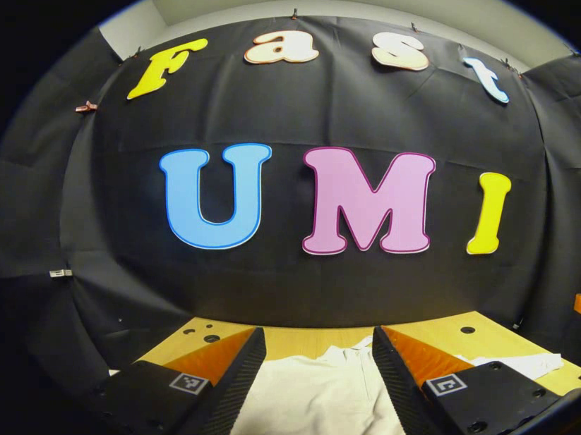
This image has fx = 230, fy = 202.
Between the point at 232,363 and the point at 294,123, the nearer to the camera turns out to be the point at 232,363.
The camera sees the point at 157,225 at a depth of sixty-one centimetres.
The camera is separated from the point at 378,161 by fifty-four centimetres.
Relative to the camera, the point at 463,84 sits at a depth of forty-seven centimetres.
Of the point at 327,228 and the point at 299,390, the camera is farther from the point at 327,228.
